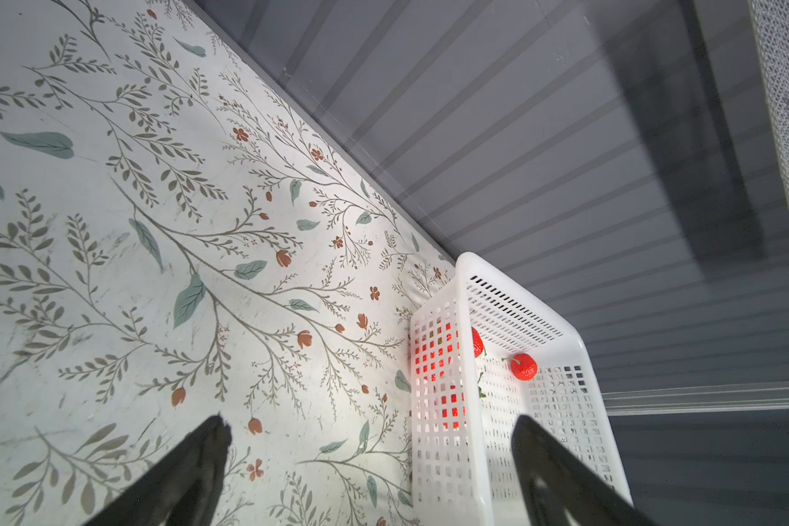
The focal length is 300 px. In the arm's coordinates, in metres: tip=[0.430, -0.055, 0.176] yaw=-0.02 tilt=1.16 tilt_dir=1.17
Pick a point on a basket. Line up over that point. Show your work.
Basket: pixel (461, 318)
Where the gripper would land: (213, 443)
Offset right in the image ≈ 0.152 m
Offset up in the image ≈ 0.089 m
Image right, in the arm's axes = (cos(yaw), sin(yaw)) = (cos(-0.02), sin(-0.02)) = (1.000, -0.020)
Image up, in the arm's axes = (-sin(yaw), cos(yaw)) = (0.020, 1.000)
Move = offset right * image right + offset up * image up = 0.152 * (1.000, -0.020) + 0.089 * (0.020, 1.000) = (0.154, 0.086) m
Goal = tip + move = (0.430, -0.055) + (0.154, 0.086) = (0.584, 0.031) m
Distance to move = sqrt(0.154^2 + 0.086^2) = 0.176 m
Lined up to begin with (within 0.02 m)? 0.176 >= 0.02, so no
